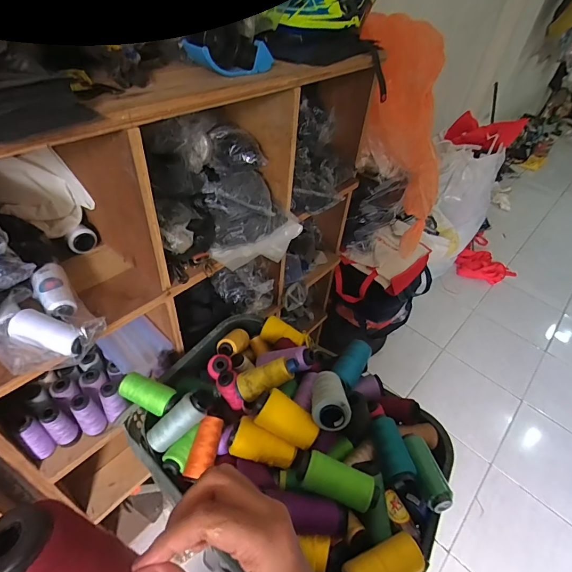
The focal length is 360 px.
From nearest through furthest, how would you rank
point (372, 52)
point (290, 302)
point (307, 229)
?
point (372, 52) < point (290, 302) < point (307, 229)

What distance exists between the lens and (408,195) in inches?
44.34

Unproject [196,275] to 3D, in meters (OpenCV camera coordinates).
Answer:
(-0.179, -0.020, 0.728)

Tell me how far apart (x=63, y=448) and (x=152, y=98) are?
2.253 feet

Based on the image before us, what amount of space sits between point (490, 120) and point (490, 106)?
74mm

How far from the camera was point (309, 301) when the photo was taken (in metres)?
1.38

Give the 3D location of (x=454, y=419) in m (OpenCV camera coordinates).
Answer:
(0.778, 0.620, 1.653)

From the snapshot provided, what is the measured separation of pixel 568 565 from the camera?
1.20 meters

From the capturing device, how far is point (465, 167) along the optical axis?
4.660 feet

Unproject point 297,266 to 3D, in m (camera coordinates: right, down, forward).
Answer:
(0.037, -0.058, 1.090)

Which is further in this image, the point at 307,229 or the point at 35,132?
the point at 307,229

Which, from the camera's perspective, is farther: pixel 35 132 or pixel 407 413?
pixel 407 413

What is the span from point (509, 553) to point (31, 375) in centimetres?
152.4

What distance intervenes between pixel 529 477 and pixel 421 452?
1.33 m

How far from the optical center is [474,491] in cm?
130.7

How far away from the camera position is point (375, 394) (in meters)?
0.70

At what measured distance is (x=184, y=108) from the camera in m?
0.52

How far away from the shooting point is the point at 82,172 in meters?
0.66

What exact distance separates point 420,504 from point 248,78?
29.51 inches

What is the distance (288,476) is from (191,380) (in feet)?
1.03

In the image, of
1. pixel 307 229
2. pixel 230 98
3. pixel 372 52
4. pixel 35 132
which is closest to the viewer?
pixel 35 132

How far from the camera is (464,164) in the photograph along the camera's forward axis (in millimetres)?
1399

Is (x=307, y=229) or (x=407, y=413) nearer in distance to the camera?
(x=407, y=413)
